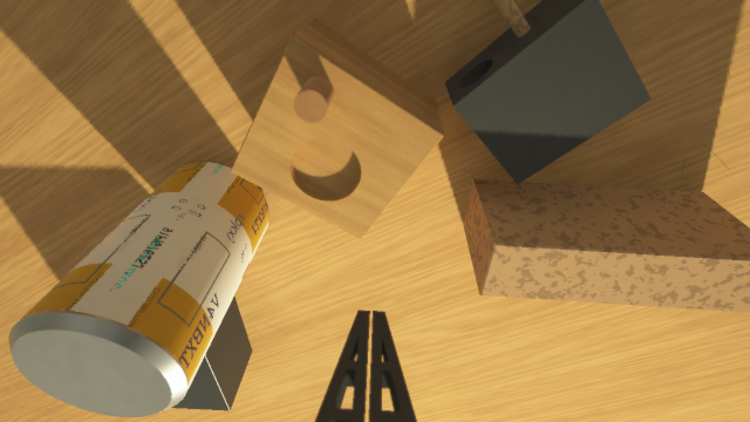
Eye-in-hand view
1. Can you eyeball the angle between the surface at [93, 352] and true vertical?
90°
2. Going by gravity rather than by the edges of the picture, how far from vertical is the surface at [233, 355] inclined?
0°
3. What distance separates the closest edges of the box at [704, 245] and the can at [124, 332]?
12.5 cm
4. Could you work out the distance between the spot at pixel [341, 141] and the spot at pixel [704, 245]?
17.8 cm
